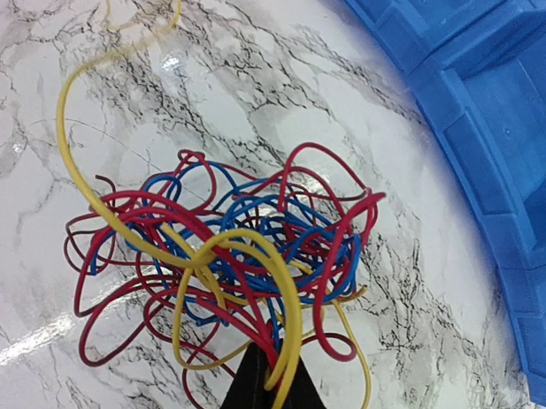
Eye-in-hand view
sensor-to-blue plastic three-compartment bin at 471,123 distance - 154 millimeters
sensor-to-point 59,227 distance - 159 millimeters
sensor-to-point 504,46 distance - 169 millimeters
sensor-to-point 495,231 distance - 169 millimeters
